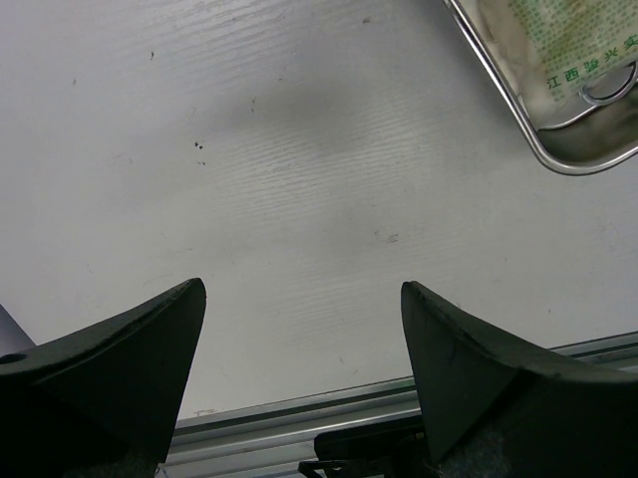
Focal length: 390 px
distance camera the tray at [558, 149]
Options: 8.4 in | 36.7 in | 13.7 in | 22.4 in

8.4 in

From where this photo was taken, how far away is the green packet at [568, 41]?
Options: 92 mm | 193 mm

193 mm

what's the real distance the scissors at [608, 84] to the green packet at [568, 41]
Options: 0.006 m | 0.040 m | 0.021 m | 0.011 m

0.040 m

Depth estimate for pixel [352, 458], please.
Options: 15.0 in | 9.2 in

15.0 in

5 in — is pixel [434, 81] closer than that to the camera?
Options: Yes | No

No

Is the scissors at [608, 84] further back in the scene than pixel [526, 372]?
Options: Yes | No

Yes

